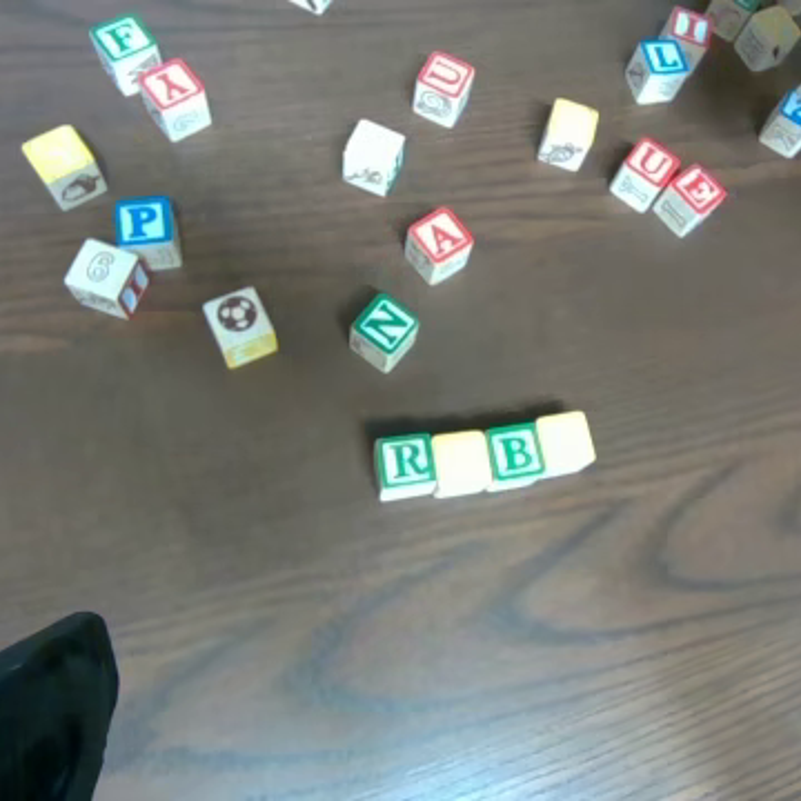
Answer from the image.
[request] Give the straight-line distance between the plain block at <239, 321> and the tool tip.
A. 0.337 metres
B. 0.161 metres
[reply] A.
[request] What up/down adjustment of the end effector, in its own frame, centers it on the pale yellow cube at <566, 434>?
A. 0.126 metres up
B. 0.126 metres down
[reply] B.
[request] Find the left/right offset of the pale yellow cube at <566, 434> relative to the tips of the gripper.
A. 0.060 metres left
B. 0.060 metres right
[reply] B.
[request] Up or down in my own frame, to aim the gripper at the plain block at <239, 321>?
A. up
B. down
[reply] B.
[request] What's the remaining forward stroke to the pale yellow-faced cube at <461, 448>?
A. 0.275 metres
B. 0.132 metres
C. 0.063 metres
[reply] A.
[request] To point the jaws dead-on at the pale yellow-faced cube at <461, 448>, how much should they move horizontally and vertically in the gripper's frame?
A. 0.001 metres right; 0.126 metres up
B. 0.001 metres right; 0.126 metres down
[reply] B.
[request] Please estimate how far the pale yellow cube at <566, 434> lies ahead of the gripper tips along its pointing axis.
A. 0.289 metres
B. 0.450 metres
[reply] A.
